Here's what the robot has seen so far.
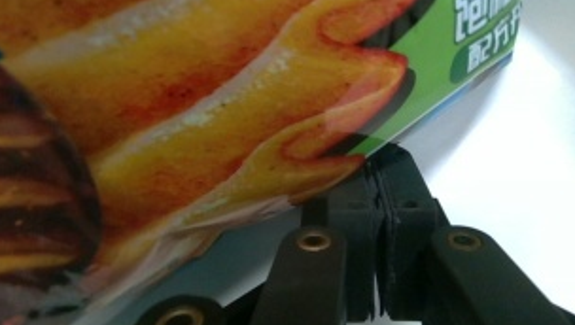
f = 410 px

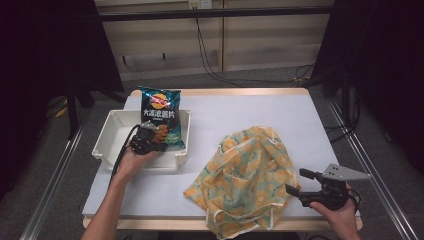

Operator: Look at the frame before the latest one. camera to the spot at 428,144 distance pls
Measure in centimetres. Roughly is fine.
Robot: Roughly 12 cm.
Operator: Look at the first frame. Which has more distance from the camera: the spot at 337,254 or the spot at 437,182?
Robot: The spot at 437,182.
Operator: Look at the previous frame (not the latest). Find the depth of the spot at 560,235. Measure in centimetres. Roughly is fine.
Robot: Roughly 11 cm.
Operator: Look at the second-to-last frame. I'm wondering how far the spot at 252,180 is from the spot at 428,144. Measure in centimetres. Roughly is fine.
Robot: Roughly 6 cm.
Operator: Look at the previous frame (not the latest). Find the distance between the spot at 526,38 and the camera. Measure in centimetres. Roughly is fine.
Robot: Roughly 13 cm.
